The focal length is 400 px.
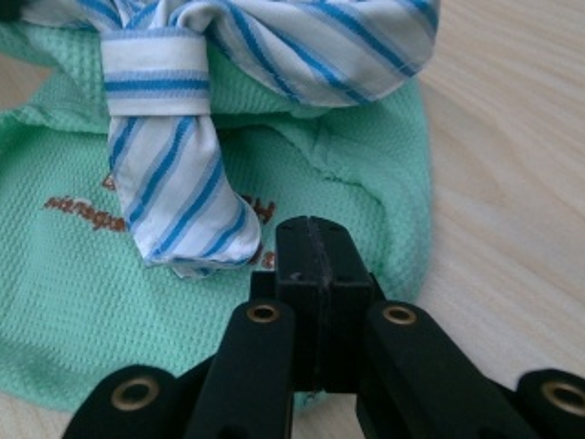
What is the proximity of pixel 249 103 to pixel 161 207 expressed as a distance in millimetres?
43

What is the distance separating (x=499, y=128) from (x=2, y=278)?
0.189 metres

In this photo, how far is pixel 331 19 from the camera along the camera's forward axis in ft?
0.327

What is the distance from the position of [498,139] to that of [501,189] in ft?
0.068

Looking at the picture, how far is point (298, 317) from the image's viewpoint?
0.073 m

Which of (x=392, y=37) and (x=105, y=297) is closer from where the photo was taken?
(x=392, y=37)

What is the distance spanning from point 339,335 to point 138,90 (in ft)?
0.246

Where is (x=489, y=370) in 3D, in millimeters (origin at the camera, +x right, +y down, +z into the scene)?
(54, 42, 113)

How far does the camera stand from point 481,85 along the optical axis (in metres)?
0.159

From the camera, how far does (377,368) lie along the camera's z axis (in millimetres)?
62

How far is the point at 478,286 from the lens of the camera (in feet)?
0.407

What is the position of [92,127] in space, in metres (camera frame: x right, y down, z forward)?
(-0.081, -0.037, 0.155)

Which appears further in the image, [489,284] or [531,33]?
[531,33]

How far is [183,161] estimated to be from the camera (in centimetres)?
10.3

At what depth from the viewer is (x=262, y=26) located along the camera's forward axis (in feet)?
0.332

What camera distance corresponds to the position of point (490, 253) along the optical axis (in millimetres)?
129

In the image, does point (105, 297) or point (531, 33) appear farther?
point (531, 33)
